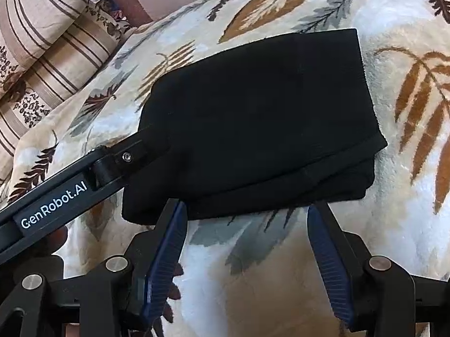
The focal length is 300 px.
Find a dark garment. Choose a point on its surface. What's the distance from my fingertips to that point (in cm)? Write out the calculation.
Where the fingertips would meet: at (246, 212), depth ≈ 12.9 cm
Dark garment: at (267, 124), depth ≈ 21.1 cm
Ahead = object depth − fingertip depth = 21.1 − 12.9 = 8.2 cm
Right of the fingertips ≈ 1.5 cm
Down from the fingertips ≈ -4.0 cm
Distance = √(ahead² + right² + down²) = √(8.2² + 1.5² + (-4.0)²) = 9.2 cm
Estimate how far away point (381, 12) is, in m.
0.250
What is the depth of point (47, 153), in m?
0.475
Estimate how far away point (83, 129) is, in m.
0.441
